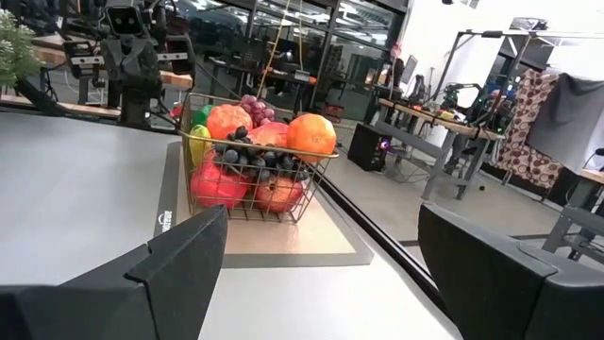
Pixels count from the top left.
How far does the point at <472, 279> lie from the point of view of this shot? 0.08 metres.
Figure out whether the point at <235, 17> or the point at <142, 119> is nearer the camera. The point at <142, 119>.
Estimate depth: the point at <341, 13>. 5.11 metres.
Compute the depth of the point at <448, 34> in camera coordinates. 4.90 metres.
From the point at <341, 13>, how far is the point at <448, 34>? 1.77 metres.
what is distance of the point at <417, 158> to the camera 3.86 metres.
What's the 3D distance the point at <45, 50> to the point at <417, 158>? 3.63 metres.
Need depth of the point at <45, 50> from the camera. 1.39 metres.
